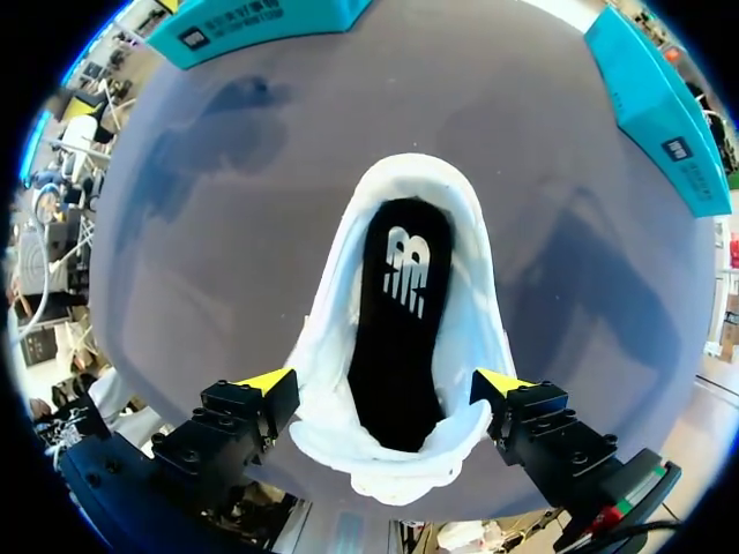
**From the camera, how far is the point at <560, 155>? Use a full sentence.**
The z-distance from the camera to the point at <560, 155> is 7.3 inches.

**Of the point at <241, 392> and the point at <280, 99>, which is a longer way from the camera? Use a full sentence.**
Seen from the camera, of the point at <241, 392> and the point at <280, 99> the further one is the point at <280, 99>.

**How far does the point at <285, 479> lie from the point of view of this shot? Use a full sentence.**
The camera's distance to the point at <285, 479> comes out to 9.0 inches.

**How far is the point at <285, 479> from the point at <560, 155>? Use a full sentence.**
A straight line from the point at <285, 479> to the point at <560, 155> would be 20.5 inches long.

**Please determine how far apart the point at <280, 99> and the point at <231, 170> are. Use a full sentence.**
The 3D distance between the point at <280, 99> and the point at <231, 170> comes to 3.8 inches.

